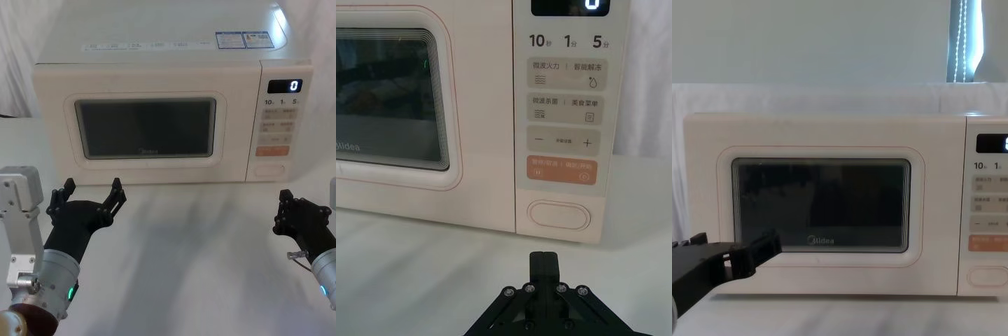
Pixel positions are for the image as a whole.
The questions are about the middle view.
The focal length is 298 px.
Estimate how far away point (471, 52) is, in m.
0.23
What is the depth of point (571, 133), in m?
0.23
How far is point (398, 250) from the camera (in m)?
0.28
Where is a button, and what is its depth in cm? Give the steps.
Position in the image: (559, 216)
Opposite edges: (527, 211), (589, 218)
Size in pixels = √((589 - 527)² + (218 - 211)²) = 62 px
Physical size ≈ 5.6 cm
Distance = focal length × physical size / size in pixels = 298 × 5.6 / 62 = 26.9 cm
